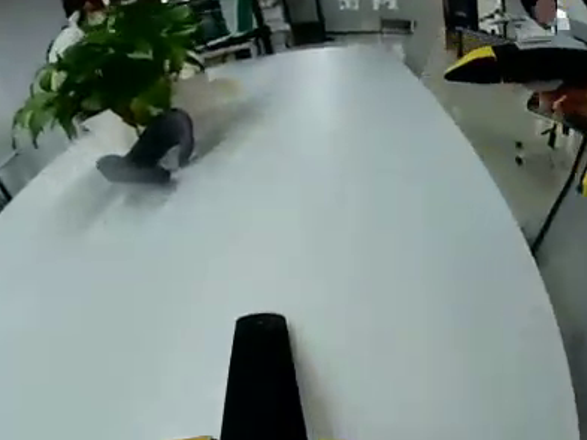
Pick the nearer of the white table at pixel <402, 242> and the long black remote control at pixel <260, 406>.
long black remote control
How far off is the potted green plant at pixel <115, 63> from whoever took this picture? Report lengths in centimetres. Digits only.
39.0
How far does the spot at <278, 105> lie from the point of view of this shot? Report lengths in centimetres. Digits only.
63.5
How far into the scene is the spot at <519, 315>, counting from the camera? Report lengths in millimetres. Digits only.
198
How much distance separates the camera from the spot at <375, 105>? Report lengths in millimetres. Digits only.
566
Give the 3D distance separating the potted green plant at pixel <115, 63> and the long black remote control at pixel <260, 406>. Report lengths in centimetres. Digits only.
50.0
